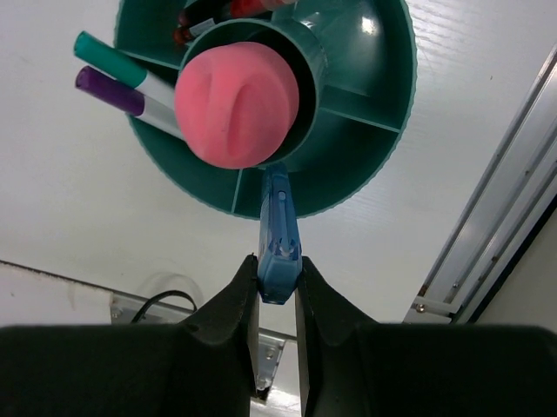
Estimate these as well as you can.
**Question:** Because of the teal organiser cup at (365, 112), which side of the frame is the risky lane, right or left?
**Answer:** right

**Question:** If something moved straight from the lens to each object at the same pace, which trip, to the teal organiser cup at (365, 112) or the pink marker at (237, 105), would be slower?
**Answer:** the teal organiser cup

**Question:** Suppose the image were accidentally flipped horizontally. Would the teal organiser cup at (365, 112) then show up to the left or right of the blue stick at (279, 228)?
**Answer:** left

**Question:** If the camera may only move in a straight line, which of the teal organiser cup at (365, 112) or the pink marker at (237, 105) is the shorter trip to bump?
**Answer:** the pink marker

**Question:** If you read the image row by row starting at the top edge, which of the blue stick at (279, 228) or the pink marker at (237, 105) comes up first?
**Answer:** the pink marker

